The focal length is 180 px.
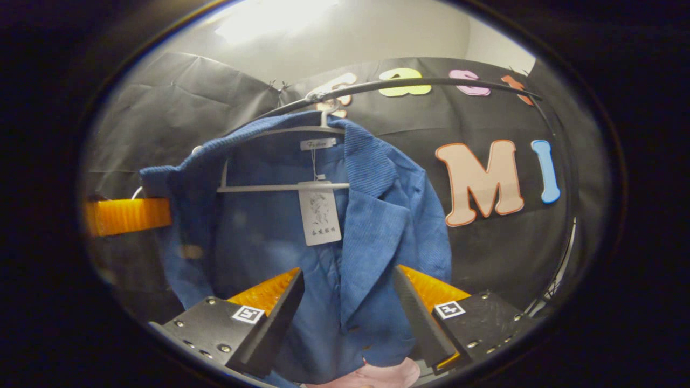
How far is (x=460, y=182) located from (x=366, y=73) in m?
0.76

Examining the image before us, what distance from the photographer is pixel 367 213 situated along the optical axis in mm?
216

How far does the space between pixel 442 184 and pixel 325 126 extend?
0.44 meters

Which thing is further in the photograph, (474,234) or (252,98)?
(252,98)

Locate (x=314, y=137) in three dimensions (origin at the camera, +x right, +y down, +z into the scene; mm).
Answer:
(-47, -100, 233)

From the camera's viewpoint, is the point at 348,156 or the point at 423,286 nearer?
the point at 423,286

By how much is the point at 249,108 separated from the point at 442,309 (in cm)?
95.4

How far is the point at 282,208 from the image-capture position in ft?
0.68

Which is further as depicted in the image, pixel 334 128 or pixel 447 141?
pixel 447 141

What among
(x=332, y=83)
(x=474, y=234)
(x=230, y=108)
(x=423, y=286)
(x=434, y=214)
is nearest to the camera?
(x=423, y=286)

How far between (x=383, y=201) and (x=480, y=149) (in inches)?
20.77

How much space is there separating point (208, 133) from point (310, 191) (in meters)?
0.80

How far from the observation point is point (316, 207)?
8.43 inches

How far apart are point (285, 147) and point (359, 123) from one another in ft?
1.69

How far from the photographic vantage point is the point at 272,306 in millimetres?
76

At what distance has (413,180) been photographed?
0.28 metres

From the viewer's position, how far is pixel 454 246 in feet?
1.54

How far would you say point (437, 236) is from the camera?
25.6cm

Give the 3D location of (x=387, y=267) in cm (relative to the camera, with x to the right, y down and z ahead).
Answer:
(5.4, 10.4, 20.7)

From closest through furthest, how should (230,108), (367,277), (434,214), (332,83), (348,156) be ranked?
1. (367,277)
2. (348,156)
3. (434,214)
4. (230,108)
5. (332,83)

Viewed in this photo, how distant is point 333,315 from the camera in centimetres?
20.1

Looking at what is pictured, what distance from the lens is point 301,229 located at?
0.21 meters

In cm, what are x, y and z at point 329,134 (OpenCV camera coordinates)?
(-2.6, -10.6, 23.6)
